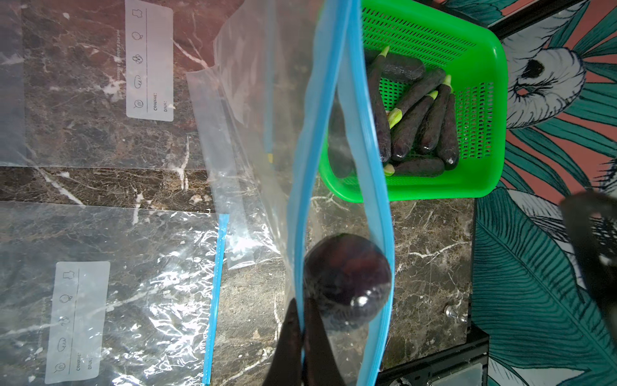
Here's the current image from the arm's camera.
### Find the distance between the surface at [254, 226] and the camera.
About 34.0cm.

### Depth-wise, which is further back, the surface at [312, 369] or the surface at [164, 144]?
The surface at [164, 144].

### How far is the surface at [480, 157] from me, looking through this camera?
Roughly 42.2cm.

### Estimate the distance between the camera and the surface at [556, 29].
That's 47.6cm.

### For this image, determine the depth of the surface at [171, 44].
29.2cm.

### Tell me how far into the scene the surface at [413, 57] sits, measured from the camera.
Its depth is about 41.3cm.

